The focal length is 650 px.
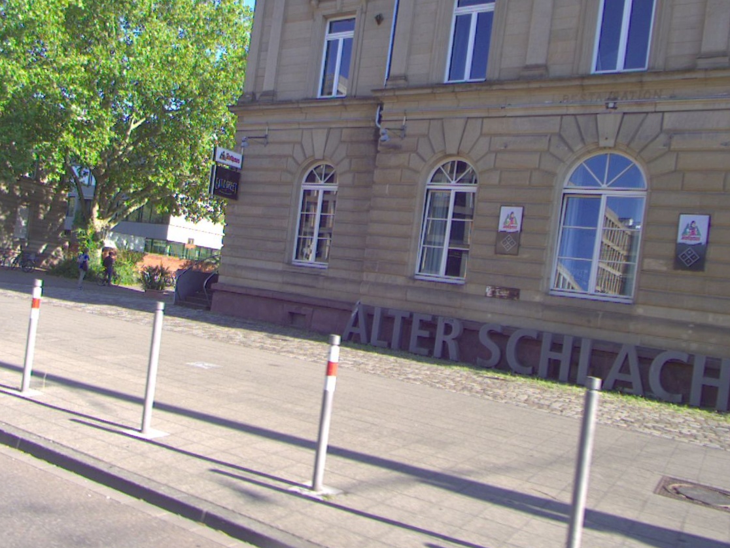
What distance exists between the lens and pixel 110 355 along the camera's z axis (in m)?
9.35

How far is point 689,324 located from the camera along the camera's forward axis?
12.0 meters

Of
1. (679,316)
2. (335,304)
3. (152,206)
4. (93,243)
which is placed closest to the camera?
(679,316)

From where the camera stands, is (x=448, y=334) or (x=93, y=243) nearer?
(x=448, y=334)

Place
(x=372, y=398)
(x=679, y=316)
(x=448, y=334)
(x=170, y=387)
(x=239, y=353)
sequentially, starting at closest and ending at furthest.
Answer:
(x=170, y=387)
(x=372, y=398)
(x=239, y=353)
(x=679, y=316)
(x=448, y=334)

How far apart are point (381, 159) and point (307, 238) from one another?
321 cm

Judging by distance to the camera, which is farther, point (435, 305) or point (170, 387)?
point (435, 305)

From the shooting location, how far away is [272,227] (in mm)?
17914

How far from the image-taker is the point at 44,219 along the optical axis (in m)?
42.3

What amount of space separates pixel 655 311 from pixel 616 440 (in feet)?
17.4

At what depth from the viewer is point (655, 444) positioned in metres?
7.81

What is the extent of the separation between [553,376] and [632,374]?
5.16 feet

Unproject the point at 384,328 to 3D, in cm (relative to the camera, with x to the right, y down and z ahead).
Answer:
(44, 123, 1514)

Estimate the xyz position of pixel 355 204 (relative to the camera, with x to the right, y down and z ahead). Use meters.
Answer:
(-0.26, -1.70, 16.50)

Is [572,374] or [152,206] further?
[152,206]

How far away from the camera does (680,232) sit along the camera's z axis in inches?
477

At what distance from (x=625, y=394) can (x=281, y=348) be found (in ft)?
21.7

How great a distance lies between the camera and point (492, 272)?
14.0 meters

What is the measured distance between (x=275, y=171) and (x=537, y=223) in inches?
305

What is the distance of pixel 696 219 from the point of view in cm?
1205

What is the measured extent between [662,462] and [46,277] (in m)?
36.1

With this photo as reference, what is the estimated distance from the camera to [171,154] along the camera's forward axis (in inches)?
1365

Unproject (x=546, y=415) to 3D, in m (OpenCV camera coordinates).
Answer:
(2.47, 1.86, 8.83)
